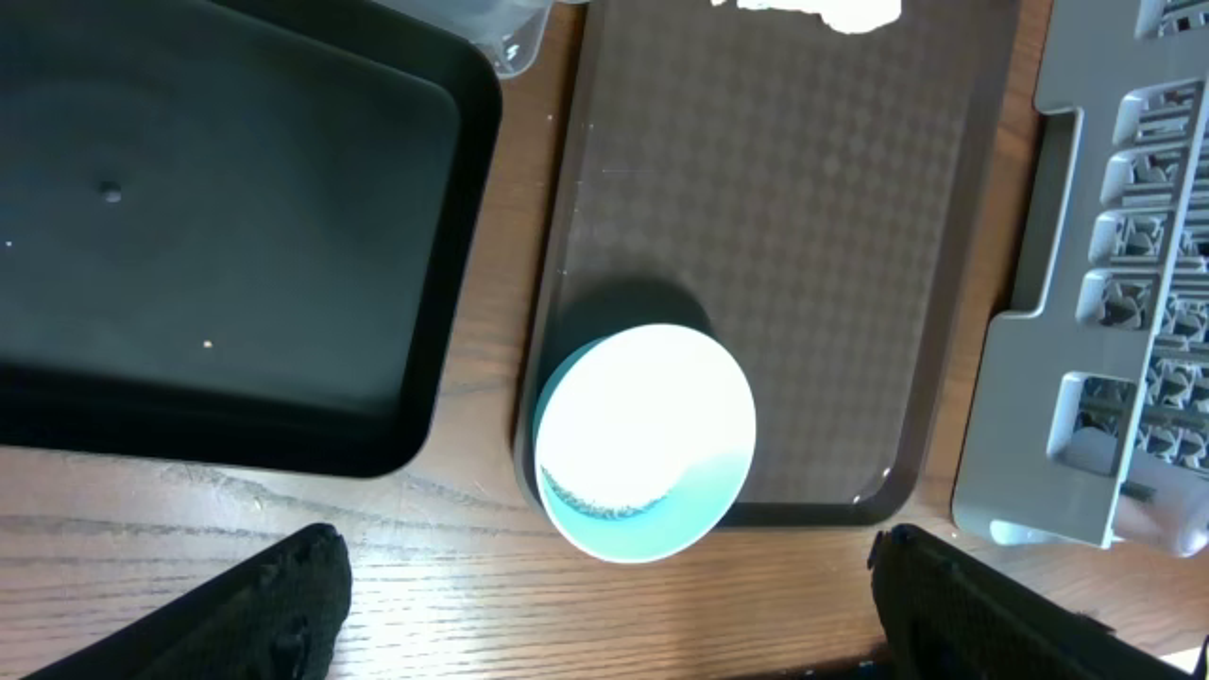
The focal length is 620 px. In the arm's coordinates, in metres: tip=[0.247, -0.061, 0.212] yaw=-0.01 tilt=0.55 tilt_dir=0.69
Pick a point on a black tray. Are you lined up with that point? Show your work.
Black tray: at (208, 225)
Going straight down, the gripper lands at: (414, 363)
Gap right in the picture: about -0.081 m
Gap up in the picture: about 0.061 m
Picture right, in the arm's axes = (cos(yaw), sin(yaw)) = (cos(-0.01), sin(-0.01)) = (1.000, -0.010)
Picture up, in the arm's axes = (-sin(yaw), cos(yaw)) = (0.010, 1.000)
Move = gap right * picture right + gap up * picture up = -0.081 * (1.000, -0.010) + 0.061 * (0.010, 1.000) = (-0.080, 0.062) m
Target = tip + move = (0.247, -0.061) + (-0.080, 0.062) = (0.167, 0.001) m
Distance to move = sqrt((-0.080)^2 + 0.062^2) = 0.101 m
Lined up (within 0.02 m)? 0.101 >= 0.02, so no
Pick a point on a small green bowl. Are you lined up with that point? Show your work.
Small green bowl: at (647, 444)
Going straight down, the gripper lands at: (414, 363)
Gap right in the picture: about 0.120 m
Gap up in the picture: about -0.051 m
Picture right, in the arm's axes = (cos(yaw), sin(yaw)) = (cos(-0.01), sin(-0.01)) = (1.000, -0.010)
Picture up, in the arm's axes = (-sin(yaw), cos(yaw)) = (0.010, 1.000)
Move = gap right * picture right + gap up * picture up = 0.120 * (1.000, -0.010) + (-0.051) * (0.010, 1.000) = (0.119, -0.052) m
Target = tip + move = (0.247, -0.061) + (0.119, -0.052) = (0.366, -0.113) m
Distance to move = sqrt(0.119^2 + (-0.052)^2) = 0.130 m
Lined up (within 0.02 m)? 0.130 >= 0.02, so no
